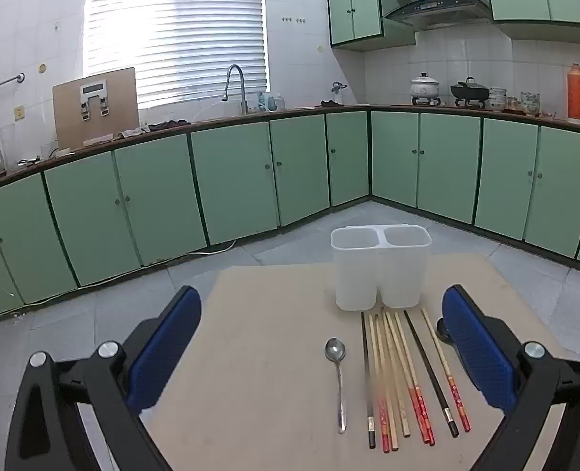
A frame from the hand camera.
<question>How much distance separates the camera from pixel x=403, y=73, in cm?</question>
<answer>about 217.1 cm</answer>
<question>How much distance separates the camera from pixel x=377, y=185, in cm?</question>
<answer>about 222.5 cm</answer>
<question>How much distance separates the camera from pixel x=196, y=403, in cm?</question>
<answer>about 31.5 cm</answer>
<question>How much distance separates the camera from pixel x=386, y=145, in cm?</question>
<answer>about 200.8 cm</answer>
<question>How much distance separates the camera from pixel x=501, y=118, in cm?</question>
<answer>about 118.6 cm</answer>
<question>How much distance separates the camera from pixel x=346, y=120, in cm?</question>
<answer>about 195.9 cm</answer>
